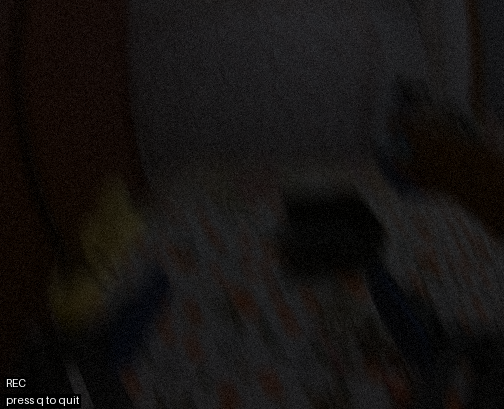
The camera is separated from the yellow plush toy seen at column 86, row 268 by 0.45 m.
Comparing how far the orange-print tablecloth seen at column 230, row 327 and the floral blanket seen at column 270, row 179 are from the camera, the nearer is the orange-print tablecloth.
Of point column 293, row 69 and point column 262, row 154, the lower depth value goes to point column 293, row 69.
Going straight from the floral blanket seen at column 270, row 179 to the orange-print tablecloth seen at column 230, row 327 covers 1.13 m.
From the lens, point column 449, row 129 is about 1.33 m away.
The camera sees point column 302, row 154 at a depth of 2.25 m.
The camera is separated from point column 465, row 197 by 1.18 m.
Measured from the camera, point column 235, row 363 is 0.21 m away.
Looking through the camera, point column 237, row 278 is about 0.32 m away.
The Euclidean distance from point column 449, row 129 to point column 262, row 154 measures 1.65 m.
